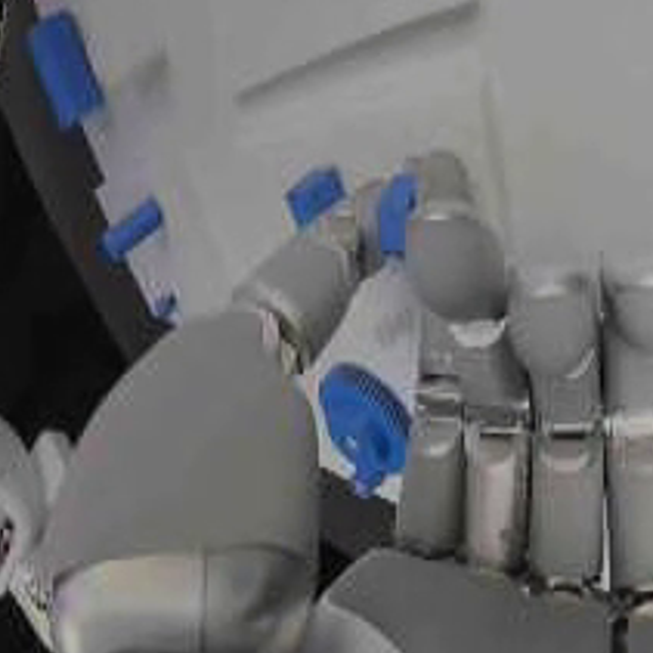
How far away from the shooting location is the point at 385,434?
0.721ft

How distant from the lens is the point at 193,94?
0.613 feet

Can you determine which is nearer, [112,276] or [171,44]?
[171,44]

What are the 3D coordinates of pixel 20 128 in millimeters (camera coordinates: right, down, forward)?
(-429, -210, 479)

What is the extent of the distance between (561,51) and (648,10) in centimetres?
2.3

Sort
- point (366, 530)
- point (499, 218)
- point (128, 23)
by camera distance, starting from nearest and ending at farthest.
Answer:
point (499, 218)
point (128, 23)
point (366, 530)

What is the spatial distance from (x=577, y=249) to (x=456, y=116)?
0.05 meters

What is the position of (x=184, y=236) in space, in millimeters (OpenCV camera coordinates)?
(-85, -42, 243)

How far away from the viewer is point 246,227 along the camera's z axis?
8.26 inches

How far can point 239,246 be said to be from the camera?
225mm

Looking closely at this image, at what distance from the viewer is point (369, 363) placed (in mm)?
206

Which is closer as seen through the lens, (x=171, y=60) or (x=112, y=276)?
(x=171, y=60)

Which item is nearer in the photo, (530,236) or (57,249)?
(530,236)

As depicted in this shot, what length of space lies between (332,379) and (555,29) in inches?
6.56

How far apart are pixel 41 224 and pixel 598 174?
2.448 feet

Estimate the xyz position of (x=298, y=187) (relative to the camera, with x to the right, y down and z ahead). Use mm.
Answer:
(-10, -38, 143)

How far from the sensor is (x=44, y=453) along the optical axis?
31.5 cm

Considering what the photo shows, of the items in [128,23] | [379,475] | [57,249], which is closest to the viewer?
[128,23]

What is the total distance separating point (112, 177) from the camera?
0.30 m

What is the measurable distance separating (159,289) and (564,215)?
11.55 inches

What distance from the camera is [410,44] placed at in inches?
4.35

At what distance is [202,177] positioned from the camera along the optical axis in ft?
0.71

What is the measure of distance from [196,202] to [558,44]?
19.5 cm
